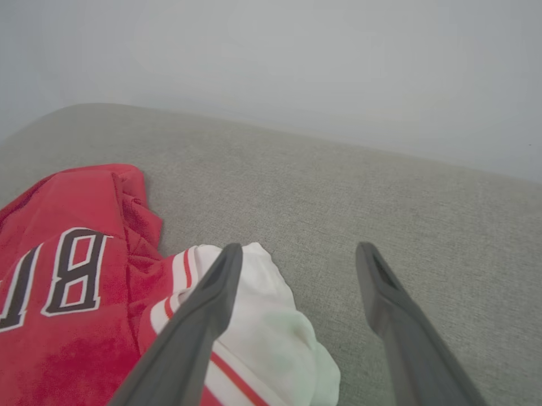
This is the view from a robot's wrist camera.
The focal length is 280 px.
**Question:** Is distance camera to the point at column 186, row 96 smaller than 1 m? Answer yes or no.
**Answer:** Yes.

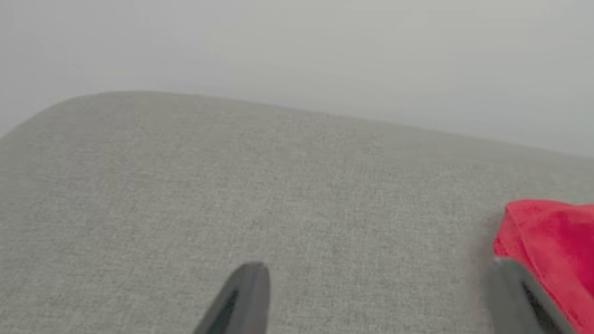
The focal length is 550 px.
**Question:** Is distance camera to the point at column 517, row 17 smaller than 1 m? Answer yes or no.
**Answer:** Yes.

